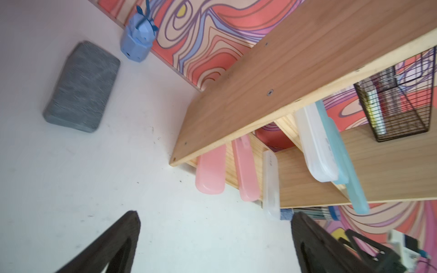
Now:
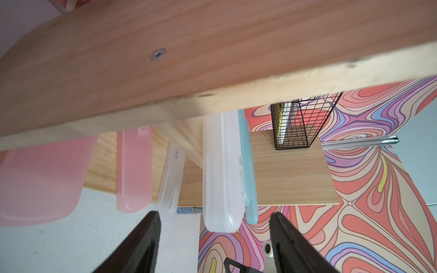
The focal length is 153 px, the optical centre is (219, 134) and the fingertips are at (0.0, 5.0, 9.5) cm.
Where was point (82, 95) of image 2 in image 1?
[241, 119]
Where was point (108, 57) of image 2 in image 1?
[245, 101]
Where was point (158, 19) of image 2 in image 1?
[263, 77]
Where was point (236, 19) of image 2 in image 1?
[303, 66]
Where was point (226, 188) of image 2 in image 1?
[317, 150]
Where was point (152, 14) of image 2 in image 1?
[258, 75]
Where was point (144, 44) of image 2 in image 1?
[261, 90]
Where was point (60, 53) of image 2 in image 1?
[218, 108]
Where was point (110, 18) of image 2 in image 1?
[235, 84]
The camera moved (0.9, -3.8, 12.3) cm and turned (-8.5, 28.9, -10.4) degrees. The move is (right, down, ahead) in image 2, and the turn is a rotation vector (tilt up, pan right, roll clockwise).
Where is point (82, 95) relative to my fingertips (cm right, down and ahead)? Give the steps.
Same point in image 1: (241, 119)
Lens distortion: small
With the camera's turn undone = (241, 119) rotated by (8.5, -28.9, 10.4) degrees = (166, 91)
Shift in x = 166 - 82 = 84 px
Pixels from centre = 166 - 219 = -53 px
Depth = (focal length × move right - pixels from centre × move ahead) / shift = (153 × 0.9 - (-53) × 12.3) / 84 = (137.7 - (-651.9)) / 84 = 789.6 / 84 = 9.4 cm
Right of the camera ≈ -8.5 cm
Down from the camera ≈ -2.2 cm
From the fingertips = (right, down, depth) - fingertips = (-8.5, -2.2, 9.4) - (0.0, 5.0, 9.5) = (-8.5, -7.2, -0.1) cm
Between the fingers? no
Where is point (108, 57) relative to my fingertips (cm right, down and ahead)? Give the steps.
Same point in image 1: (245, 101)
Lens distortion: small
With the camera's turn undone = (245, 101) rotated by (8.5, -28.9, 10.4) degrees = (174, 73)
Shift in x = 174 - 108 = 66 px
Pixels from centre = 174 - 219 = -45 px
Depth = (focal length × move right - pixels from centre × move ahead) / shift = (153 × 0.9 - (-45) × 12.3) / 66 = (137.7 - (-553.5)) / 66 = 691.2 / 66 = 10.5 cm
Right of the camera ≈ -7.6 cm
Down from the camera ≈ -4.9 cm
From the fingertips = (right, down, depth) - fingertips = (-7.6, -4.9, 10.5) - (0.0, 5.0, 9.5) = (-7.6, -9.9, 1.0) cm
Between the fingers? no
